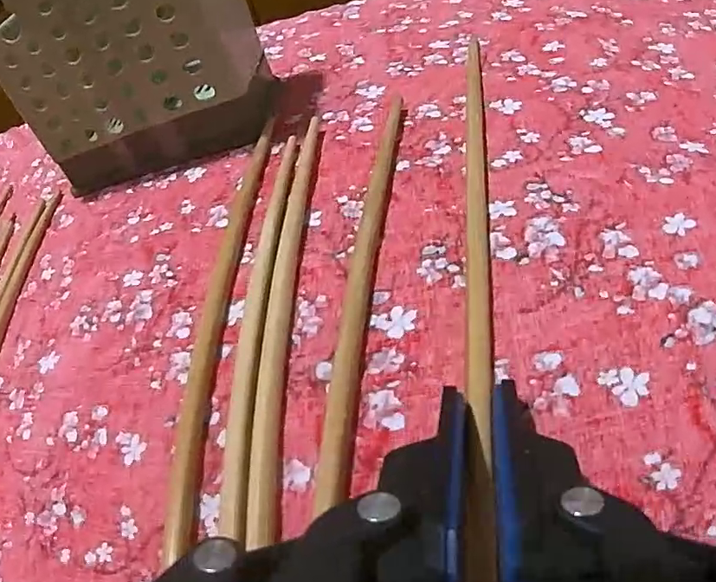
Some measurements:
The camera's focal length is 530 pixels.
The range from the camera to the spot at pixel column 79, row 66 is 8.3 inches.
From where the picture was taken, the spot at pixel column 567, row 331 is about 5.4 inches away.
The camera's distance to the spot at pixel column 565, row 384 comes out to 5.0 inches.
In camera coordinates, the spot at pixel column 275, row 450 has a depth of 5.5 inches.
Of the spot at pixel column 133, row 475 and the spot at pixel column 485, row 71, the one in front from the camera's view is the spot at pixel column 133, row 475.
